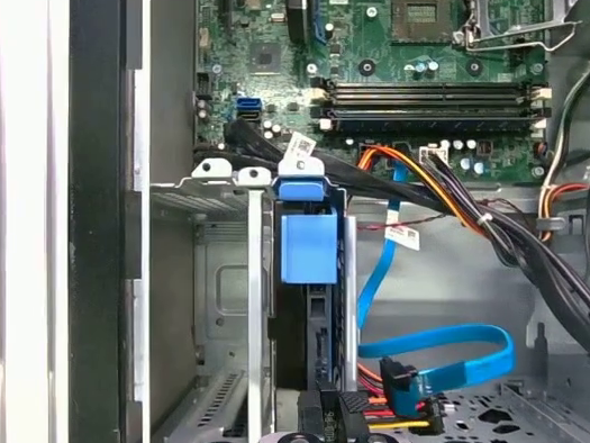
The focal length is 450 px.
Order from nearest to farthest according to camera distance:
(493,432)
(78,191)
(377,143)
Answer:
(78,191) → (493,432) → (377,143)

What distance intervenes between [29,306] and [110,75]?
0.25 m

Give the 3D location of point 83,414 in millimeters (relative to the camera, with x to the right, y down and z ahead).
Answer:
(-74, 68, 153)

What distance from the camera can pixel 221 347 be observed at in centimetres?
32.3

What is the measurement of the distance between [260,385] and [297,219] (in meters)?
0.07

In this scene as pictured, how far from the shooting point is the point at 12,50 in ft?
1.14

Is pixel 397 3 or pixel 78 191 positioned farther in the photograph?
pixel 397 3

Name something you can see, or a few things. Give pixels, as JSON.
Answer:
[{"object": "blue data cable", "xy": [450, 341]}]

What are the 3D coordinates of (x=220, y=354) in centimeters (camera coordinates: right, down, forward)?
(-5.4, 9.8, 32.3)

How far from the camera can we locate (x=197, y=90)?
31.1 cm

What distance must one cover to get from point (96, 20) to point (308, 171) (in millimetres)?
92

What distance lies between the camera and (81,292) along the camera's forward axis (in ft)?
0.51

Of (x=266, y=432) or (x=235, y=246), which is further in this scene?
(x=235, y=246)

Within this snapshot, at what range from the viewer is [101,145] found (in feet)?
0.52

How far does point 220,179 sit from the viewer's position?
177 mm

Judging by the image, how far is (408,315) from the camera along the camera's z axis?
0.32 metres

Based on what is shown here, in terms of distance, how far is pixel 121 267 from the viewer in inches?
6.23

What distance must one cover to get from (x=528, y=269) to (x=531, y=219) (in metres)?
0.09
